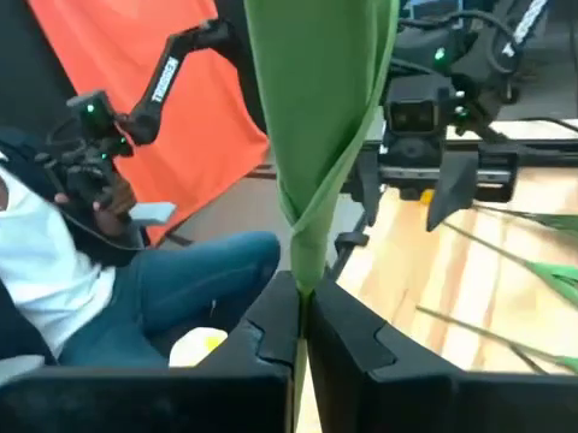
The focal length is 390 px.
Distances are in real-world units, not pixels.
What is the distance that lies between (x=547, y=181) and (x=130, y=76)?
205.5cm

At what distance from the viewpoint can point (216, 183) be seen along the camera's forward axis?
272.0cm

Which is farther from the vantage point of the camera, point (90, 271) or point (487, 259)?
point (90, 271)

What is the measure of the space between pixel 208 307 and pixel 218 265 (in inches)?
4.74

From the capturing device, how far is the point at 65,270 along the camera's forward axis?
0.91 metres

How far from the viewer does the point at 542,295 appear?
1.793 feet

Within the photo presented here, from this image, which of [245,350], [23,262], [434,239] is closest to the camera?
[245,350]

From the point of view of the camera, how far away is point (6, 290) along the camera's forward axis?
2.670 feet

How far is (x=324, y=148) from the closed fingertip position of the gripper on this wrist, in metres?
0.04

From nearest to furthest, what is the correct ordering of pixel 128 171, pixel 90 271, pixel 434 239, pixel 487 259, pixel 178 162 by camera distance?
pixel 487 259 < pixel 434 239 < pixel 90 271 < pixel 128 171 < pixel 178 162

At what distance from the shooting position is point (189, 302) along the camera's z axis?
3.263 ft

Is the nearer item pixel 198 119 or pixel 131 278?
pixel 131 278

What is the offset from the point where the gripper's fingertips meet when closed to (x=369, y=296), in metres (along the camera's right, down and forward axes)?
(0.121, 0.107, 0.512)

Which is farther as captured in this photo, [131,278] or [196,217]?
[196,217]

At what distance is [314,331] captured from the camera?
89 millimetres

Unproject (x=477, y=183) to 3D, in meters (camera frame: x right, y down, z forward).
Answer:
(0.176, -0.031, 0.374)

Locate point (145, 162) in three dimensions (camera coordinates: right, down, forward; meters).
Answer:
(-0.850, -0.316, 2.249)

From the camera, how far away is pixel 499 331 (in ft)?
1.71

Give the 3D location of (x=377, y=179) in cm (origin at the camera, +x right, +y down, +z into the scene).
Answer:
(8.6, -3.6, 39.0)

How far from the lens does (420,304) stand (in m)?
0.58

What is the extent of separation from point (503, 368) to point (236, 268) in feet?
2.17

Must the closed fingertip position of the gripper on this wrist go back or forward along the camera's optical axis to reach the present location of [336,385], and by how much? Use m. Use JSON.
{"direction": "back", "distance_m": 0.034}

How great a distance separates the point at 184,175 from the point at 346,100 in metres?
2.53

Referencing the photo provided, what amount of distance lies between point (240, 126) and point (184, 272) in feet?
6.62

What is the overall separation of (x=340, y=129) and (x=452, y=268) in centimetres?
60.4

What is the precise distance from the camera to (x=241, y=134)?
286.1 centimetres

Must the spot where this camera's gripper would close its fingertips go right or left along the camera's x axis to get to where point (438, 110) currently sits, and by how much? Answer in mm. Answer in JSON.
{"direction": "right", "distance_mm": 131}
